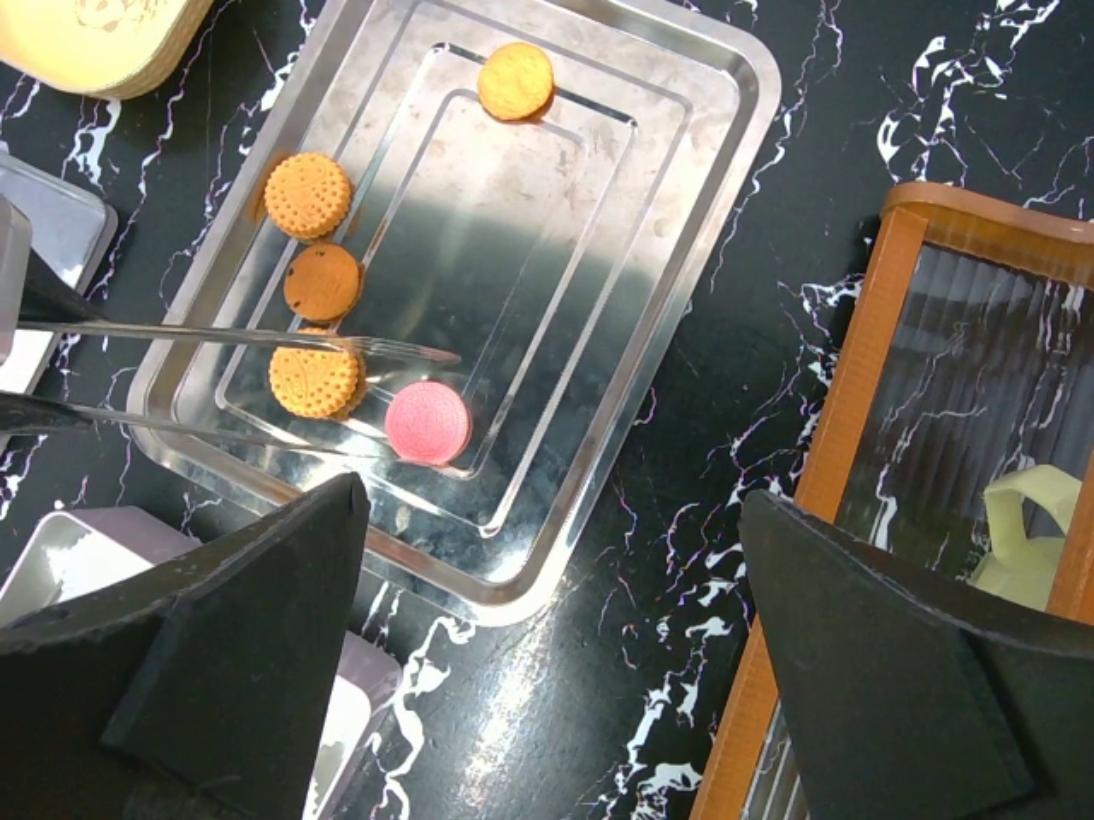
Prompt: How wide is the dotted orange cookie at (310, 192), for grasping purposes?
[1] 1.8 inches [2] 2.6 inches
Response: 1

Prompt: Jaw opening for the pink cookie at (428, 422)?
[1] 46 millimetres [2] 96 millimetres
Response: 1

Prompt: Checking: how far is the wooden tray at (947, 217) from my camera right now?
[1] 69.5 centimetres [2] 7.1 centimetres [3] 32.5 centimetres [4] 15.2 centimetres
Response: 3

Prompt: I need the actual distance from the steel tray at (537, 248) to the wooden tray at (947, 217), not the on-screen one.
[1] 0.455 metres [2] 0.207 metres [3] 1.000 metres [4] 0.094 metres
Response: 2

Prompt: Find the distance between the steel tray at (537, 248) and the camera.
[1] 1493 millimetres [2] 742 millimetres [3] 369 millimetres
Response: 3

